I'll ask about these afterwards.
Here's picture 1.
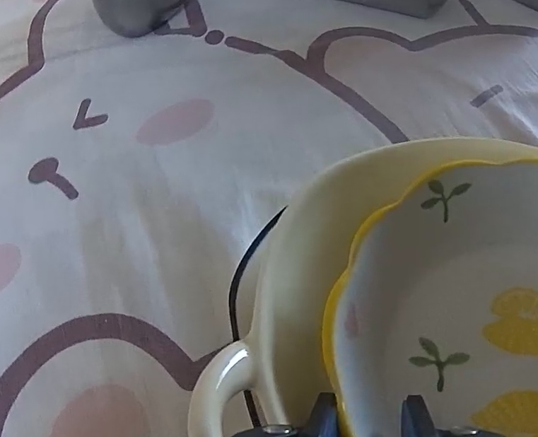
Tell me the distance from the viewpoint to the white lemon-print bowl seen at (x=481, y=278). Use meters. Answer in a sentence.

That's 0.182 metres.

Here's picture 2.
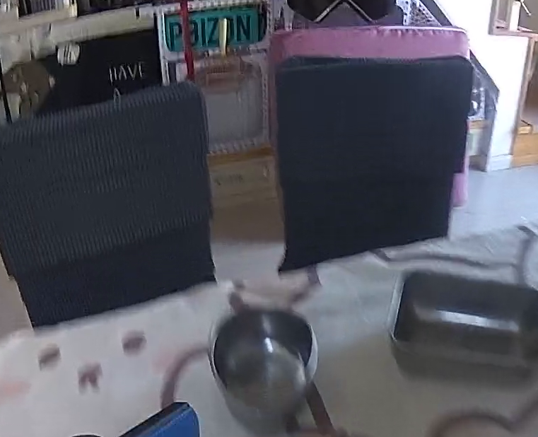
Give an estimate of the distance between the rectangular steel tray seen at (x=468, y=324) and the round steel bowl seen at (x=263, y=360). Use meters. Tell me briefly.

0.195 metres or so.

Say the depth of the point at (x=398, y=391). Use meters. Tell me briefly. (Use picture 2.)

Roughly 0.407 metres.

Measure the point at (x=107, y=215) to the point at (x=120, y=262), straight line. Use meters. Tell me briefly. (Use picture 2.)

About 0.100 metres, straight-line.

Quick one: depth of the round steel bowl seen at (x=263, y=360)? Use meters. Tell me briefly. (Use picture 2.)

Around 0.437 metres.

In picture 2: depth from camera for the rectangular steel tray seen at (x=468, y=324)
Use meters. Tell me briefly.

0.462 metres from the camera.

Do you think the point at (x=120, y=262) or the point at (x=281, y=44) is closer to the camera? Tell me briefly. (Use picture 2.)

Closer: the point at (x=120, y=262)

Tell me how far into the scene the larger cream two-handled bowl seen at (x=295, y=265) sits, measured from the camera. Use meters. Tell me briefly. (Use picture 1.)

0.165 metres or so.

